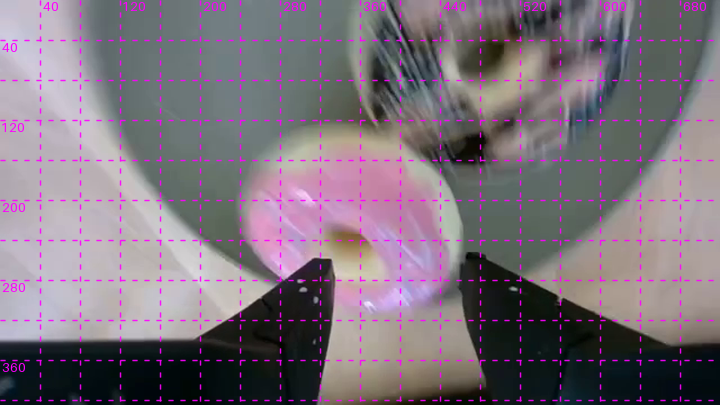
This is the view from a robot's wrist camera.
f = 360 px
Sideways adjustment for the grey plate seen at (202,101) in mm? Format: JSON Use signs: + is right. {"right_mm": -72}
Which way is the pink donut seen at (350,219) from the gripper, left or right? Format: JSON {"estimate": "left"}
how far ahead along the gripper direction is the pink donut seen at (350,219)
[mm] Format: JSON {"estimate_mm": 20}
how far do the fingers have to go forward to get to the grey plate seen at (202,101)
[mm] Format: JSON {"estimate_mm": 48}
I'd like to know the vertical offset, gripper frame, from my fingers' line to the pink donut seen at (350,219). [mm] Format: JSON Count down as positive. {"down_mm": -7}
